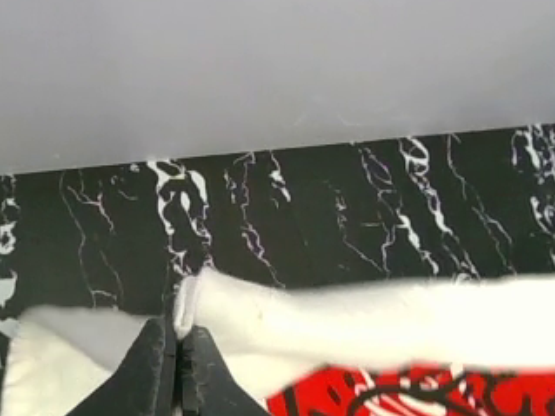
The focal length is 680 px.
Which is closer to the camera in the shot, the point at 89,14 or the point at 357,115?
the point at 89,14

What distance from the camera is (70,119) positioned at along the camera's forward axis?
1.319 feet

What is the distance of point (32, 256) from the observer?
0.41m

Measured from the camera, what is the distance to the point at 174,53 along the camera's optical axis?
0.38 m

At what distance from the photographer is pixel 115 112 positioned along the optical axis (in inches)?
16.26

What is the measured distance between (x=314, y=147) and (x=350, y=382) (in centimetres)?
19.1

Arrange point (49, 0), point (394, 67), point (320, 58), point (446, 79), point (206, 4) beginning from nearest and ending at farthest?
point (49, 0) → point (206, 4) → point (320, 58) → point (394, 67) → point (446, 79)

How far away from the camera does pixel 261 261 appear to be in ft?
1.56

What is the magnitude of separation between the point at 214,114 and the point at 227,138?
37mm

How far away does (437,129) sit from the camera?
600mm

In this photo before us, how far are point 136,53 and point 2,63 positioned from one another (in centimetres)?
7.2

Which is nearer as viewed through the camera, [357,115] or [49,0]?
[49,0]

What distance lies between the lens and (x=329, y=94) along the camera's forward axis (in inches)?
19.12

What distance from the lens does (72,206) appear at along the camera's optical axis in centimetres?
43.9

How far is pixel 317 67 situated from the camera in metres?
0.45

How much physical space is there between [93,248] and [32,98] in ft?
0.35

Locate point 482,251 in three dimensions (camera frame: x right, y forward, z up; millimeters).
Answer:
(162, 563, -36)

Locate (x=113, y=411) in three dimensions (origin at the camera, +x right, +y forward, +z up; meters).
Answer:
(-0.022, 0.090, -0.028)

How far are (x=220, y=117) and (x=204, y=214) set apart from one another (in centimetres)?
6.8

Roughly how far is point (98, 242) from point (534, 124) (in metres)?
0.43

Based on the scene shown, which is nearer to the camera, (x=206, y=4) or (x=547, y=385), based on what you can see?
(x=206, y=4)

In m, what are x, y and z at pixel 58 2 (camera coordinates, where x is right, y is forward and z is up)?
(-0.104, 0.317, 0.097)

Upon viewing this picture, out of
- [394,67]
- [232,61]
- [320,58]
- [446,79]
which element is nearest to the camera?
[232,61]
